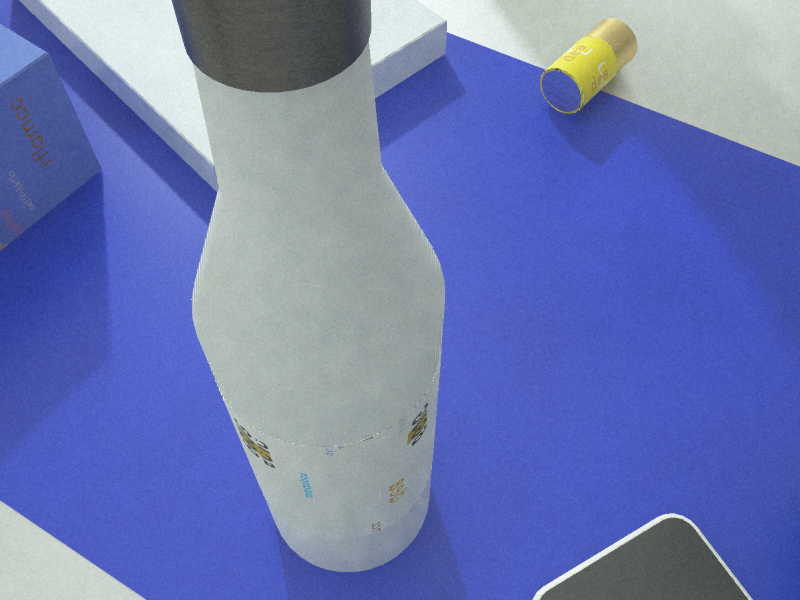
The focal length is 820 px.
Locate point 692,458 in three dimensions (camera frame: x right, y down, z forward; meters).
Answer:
(0.113, 0.061, 0.317)

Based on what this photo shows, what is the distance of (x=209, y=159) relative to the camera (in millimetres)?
372

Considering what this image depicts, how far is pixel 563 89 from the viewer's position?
1.333 feet

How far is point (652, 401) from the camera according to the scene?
1.083 feet

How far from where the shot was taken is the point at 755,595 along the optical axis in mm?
289

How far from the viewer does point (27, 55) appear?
337 millimetres

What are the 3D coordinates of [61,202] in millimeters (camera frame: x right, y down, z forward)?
(-160, -46, 388)

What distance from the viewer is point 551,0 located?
46.8 cm

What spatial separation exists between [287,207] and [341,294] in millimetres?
24

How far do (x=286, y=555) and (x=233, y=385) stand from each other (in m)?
0.135

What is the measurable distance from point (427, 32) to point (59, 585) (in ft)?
0.993

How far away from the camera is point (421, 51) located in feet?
1.396

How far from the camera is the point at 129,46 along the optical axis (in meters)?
0.413

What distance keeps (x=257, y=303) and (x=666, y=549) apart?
0.646 feet

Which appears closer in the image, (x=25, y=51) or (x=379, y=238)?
(x=379, y=238)

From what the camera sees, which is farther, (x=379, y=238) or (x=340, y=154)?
(x=379, y=238)

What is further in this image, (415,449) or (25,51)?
(25,51)
